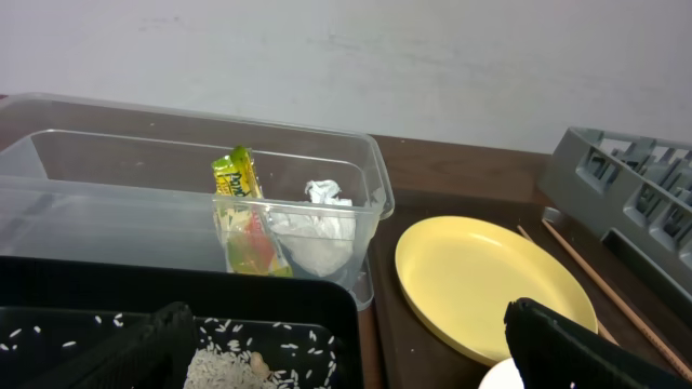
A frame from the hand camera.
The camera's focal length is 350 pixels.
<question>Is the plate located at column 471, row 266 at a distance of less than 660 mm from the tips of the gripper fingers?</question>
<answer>yes</answer>
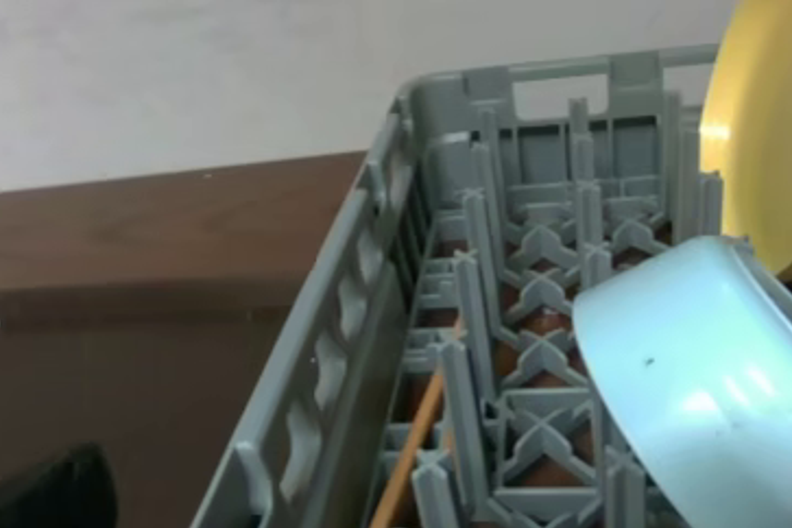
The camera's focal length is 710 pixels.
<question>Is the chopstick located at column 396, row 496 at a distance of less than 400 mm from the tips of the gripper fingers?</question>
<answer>yes</answer>
